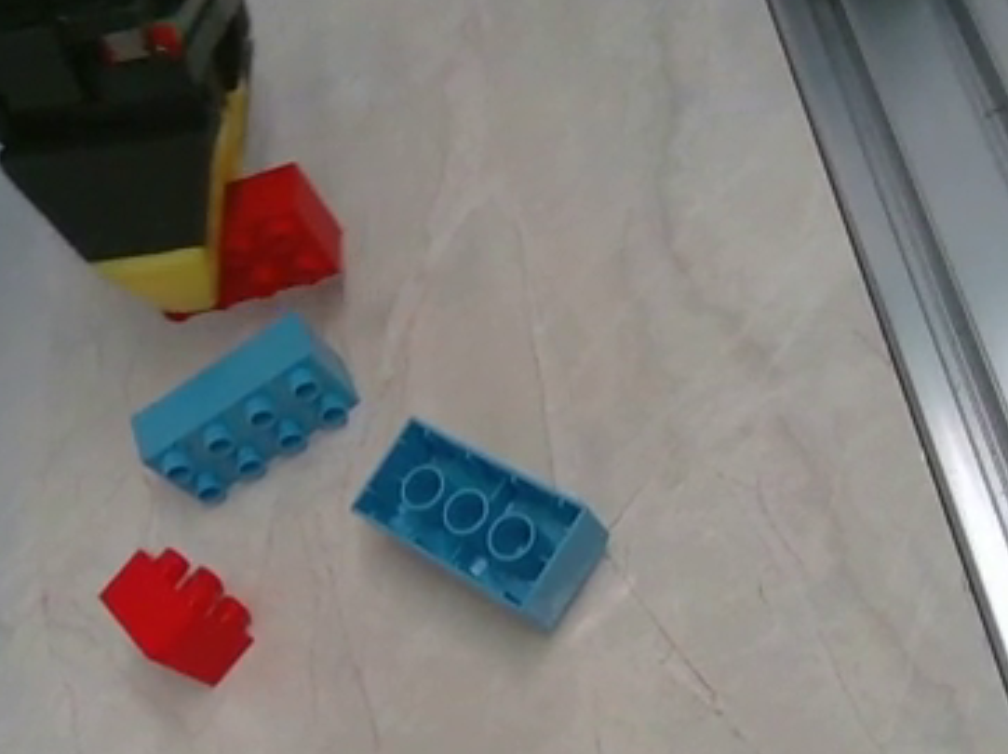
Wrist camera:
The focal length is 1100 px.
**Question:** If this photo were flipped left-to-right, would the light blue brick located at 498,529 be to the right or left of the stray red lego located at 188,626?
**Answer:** left

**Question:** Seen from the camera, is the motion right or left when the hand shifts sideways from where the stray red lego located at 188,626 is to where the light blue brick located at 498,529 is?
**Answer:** right

